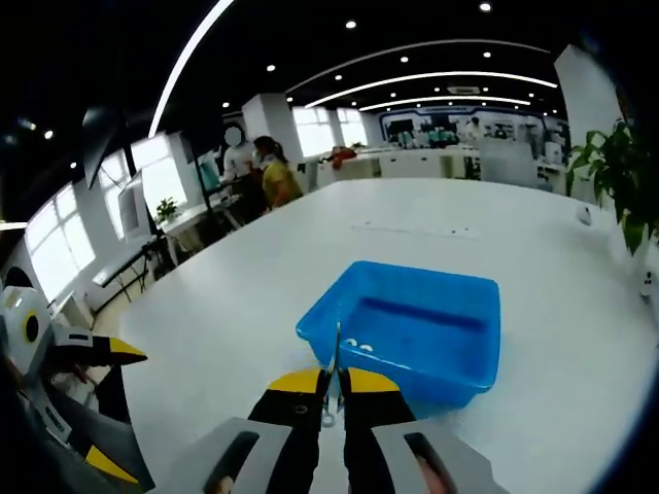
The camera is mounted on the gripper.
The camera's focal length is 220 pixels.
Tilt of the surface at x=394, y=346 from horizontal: 2°
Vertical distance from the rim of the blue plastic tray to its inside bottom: 5.0cm
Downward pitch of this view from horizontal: 25°
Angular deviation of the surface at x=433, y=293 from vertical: 8°
